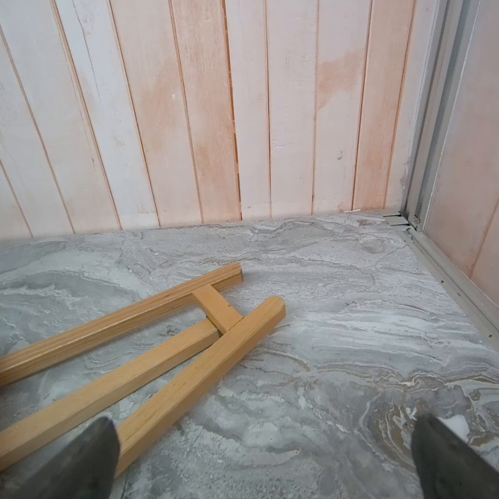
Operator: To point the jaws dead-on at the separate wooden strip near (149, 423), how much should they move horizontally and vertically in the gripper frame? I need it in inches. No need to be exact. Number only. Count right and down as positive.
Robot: -3, 3
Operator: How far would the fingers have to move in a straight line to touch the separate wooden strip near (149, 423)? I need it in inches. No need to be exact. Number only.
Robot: 5
